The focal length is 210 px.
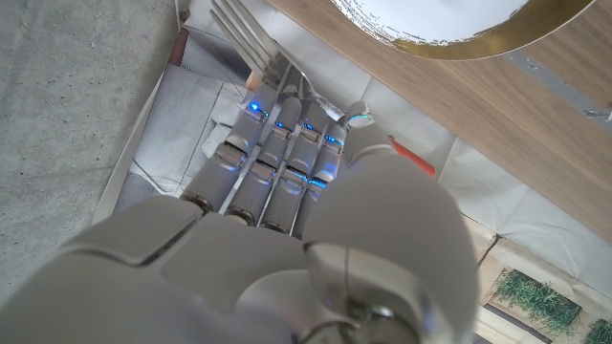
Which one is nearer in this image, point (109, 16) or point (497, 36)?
point (497, 36)

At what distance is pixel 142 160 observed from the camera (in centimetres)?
50.1

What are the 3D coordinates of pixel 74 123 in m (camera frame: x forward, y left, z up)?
(0.430, 0.472, 0.103)

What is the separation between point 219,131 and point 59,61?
0.27m

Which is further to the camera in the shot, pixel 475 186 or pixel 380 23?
pixel 475 186

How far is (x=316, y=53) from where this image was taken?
0.49 meters

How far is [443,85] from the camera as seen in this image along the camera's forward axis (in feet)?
1.16

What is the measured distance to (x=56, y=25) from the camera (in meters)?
0.33

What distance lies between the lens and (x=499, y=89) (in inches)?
11.20

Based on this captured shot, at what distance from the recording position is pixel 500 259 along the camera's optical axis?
0.58 m

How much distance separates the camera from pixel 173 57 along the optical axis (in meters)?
0.47

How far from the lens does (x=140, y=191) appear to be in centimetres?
51.7

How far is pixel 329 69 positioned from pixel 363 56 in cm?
9.2

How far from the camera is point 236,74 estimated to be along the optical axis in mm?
505

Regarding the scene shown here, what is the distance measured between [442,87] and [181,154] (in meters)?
0.56

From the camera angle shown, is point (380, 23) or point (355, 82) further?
point (355, 82)

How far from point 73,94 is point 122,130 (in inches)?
6.19

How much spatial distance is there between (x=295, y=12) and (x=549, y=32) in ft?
1.30

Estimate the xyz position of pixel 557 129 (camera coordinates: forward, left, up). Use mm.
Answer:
(288, -339, 62)

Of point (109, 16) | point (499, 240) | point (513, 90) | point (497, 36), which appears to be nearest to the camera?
point (497, 36)

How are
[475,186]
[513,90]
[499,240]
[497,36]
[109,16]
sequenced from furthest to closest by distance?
[499,240] → [475,186] → [109,16] → [513,90] → [497,36]

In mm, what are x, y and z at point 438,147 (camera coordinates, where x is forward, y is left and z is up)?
(517, -318, 71)

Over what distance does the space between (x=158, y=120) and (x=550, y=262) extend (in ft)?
3.43
